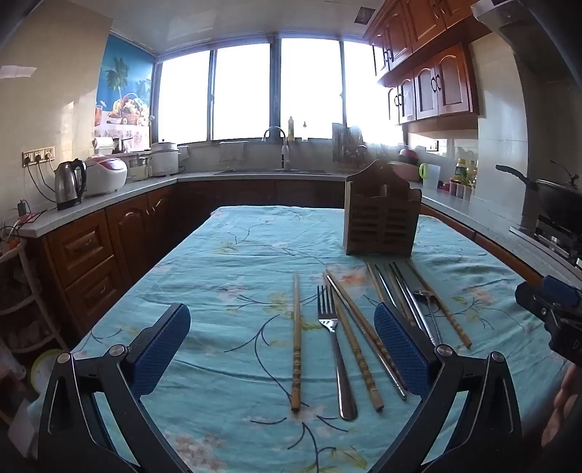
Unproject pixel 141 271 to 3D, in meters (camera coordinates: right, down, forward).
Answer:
(-0.784, 0.183, 1.090)

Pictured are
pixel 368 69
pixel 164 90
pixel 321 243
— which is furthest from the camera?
pixel 164 90

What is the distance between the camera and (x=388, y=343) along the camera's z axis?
0.087 metres

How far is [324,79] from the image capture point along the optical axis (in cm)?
173.7

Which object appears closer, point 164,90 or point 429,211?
point 429,211

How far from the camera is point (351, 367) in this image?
17.9 cm

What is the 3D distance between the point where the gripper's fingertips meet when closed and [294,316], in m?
0.135

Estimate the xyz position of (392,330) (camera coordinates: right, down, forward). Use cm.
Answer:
(4.9, 4.0, 8.4)

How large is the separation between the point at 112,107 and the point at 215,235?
1.850 meters

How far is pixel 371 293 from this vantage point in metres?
0.294

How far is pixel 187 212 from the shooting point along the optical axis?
1511mm

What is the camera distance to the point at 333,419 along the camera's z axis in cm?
12.8

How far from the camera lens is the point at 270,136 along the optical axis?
180.2 centimetres

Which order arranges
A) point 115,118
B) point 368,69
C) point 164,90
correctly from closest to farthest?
point 115,118, point 368,69, point 164,90

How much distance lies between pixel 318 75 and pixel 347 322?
7.418 ft

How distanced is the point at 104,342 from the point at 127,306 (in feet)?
0.239

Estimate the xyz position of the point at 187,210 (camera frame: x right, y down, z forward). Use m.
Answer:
(-0.663, -0.205, 1.505)

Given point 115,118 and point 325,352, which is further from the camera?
point 115,118

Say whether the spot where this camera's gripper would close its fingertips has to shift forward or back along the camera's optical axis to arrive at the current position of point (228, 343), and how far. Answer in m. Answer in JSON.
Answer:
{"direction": "forward", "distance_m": 0.078}

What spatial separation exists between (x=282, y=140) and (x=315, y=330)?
1830mm

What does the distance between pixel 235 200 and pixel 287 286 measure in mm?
1234

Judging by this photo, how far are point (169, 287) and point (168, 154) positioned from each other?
174.2 cm

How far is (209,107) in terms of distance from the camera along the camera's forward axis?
1882 millimetres

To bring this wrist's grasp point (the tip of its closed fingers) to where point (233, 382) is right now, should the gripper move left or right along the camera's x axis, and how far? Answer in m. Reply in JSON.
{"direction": "left", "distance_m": 0.040}

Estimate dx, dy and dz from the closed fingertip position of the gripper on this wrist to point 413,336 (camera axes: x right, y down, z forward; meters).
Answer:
(0.052, 0.003, -0.060)

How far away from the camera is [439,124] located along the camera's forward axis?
43.07 inches

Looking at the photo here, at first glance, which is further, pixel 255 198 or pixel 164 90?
pixel 164 90
